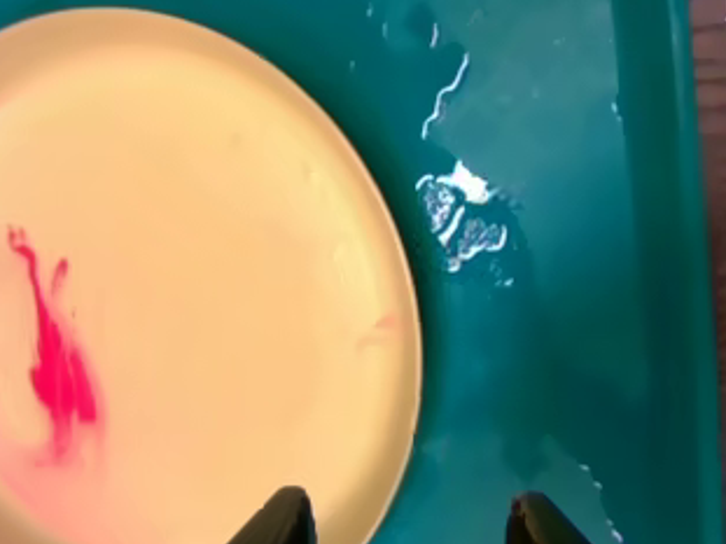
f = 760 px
The distance from point (131, 489) to the wet tray located at (554, 187) is 6.4 inches.
From where the picture was taken, point (589, 335) is about 7.9 inches away.
The wet tray located at (554, 187) appears at a camera distance of 7.8 inches.
Along the camera's viewing axis, point (512, 328) is 8.1 inches out.
The real-world distance between point (519, 386) and point (113, 68) is approximately 5.9 inches.
